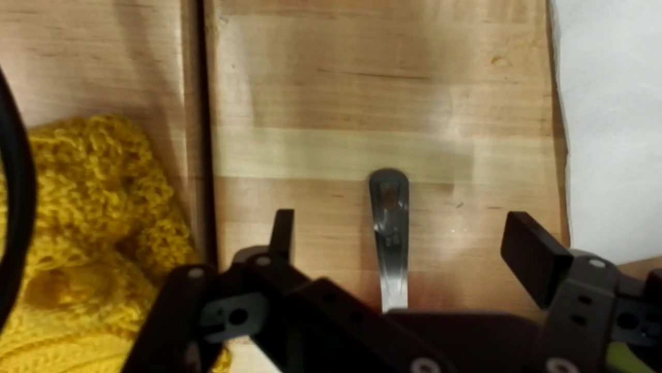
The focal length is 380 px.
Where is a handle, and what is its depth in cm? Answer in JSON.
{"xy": [391, 233], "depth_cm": 19.9}
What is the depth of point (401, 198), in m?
0.20
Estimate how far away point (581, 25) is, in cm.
17.9
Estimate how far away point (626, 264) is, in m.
0.21
